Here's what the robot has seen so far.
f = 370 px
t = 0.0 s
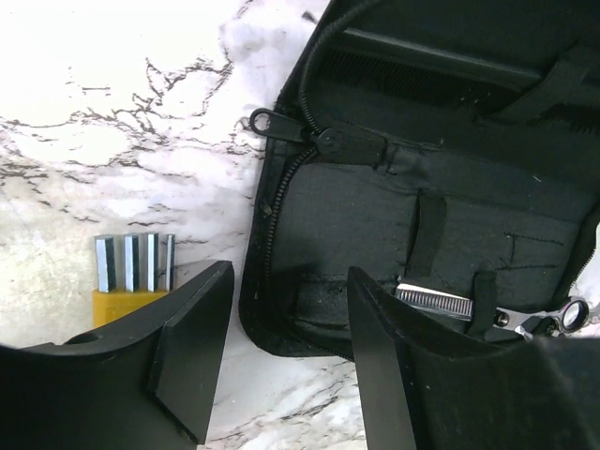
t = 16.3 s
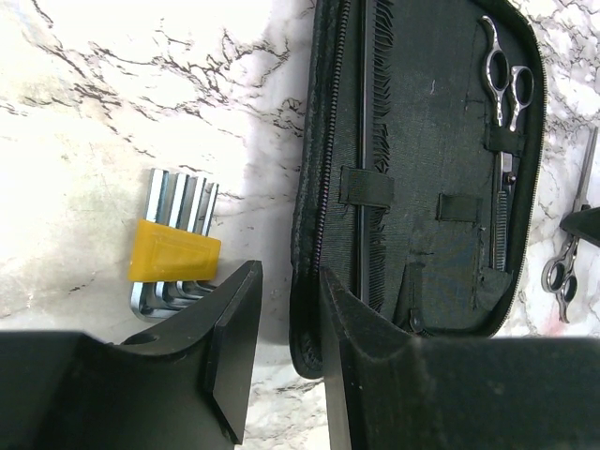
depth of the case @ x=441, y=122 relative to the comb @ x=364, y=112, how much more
About 3.5 cm.
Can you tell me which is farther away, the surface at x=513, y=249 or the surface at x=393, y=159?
The surface at x=513, y=249, I'd say.
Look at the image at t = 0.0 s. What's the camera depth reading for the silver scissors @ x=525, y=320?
It's roughly 21.4 cm from the lens.
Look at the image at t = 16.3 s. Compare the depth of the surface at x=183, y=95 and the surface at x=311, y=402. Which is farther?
I think the surface at x=311, y=402.
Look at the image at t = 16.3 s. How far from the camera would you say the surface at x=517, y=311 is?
The depth is 27.8 cm.
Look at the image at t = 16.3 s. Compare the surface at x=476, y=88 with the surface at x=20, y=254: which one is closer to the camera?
The nearer one is the surface at x=20, y=254.
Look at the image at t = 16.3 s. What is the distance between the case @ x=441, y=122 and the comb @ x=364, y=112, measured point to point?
Roughly 6.0 cm in a straight line.
